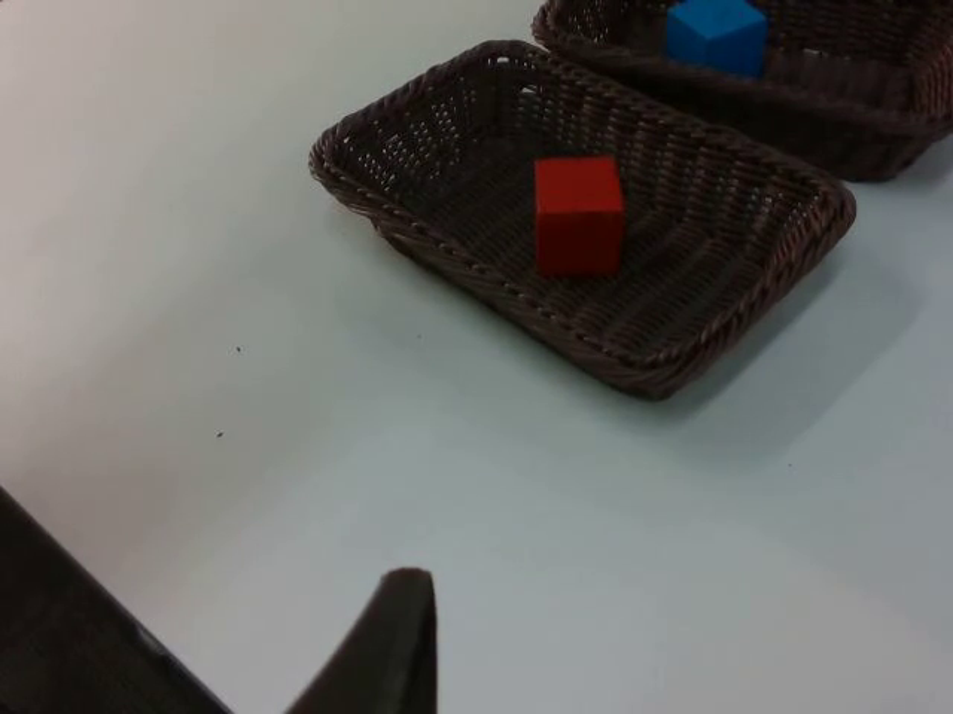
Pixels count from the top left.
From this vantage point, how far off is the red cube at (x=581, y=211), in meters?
0.512 meters.
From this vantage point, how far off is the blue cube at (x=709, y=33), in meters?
0.614 meters.
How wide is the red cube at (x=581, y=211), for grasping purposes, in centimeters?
4.9 centimeters.
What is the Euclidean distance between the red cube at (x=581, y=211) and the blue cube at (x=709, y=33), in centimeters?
19.7 centimeters.
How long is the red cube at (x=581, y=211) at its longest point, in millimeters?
69 millimeters.
